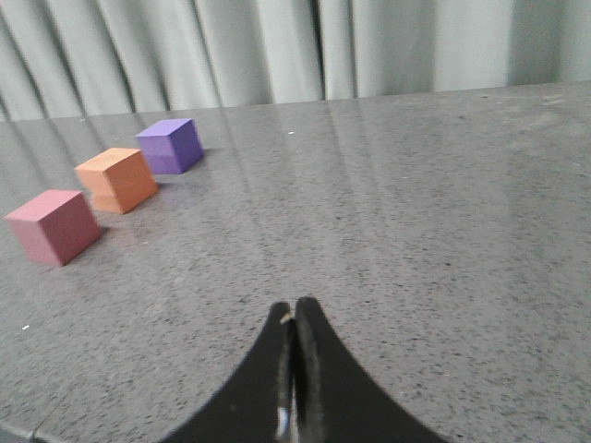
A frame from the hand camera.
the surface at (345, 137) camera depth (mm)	630
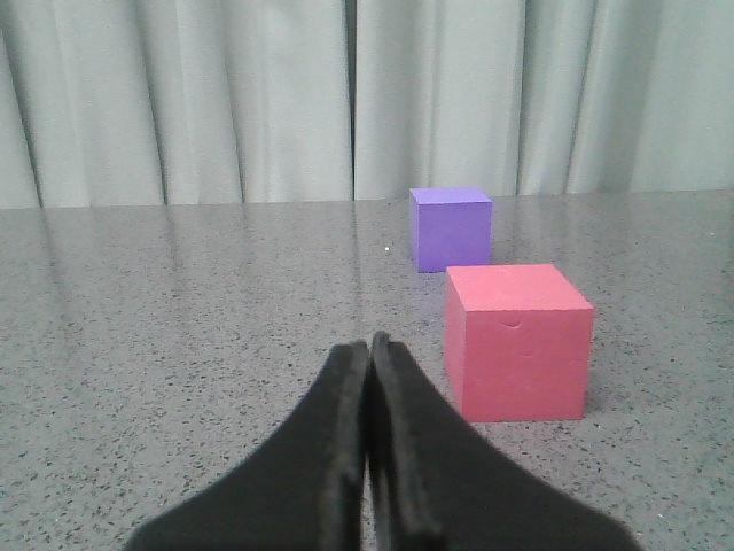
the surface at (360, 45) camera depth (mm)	661
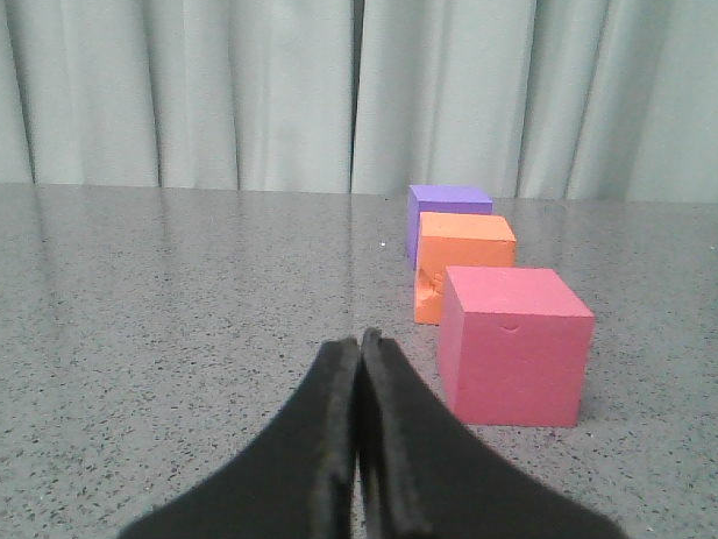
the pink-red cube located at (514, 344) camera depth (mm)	262
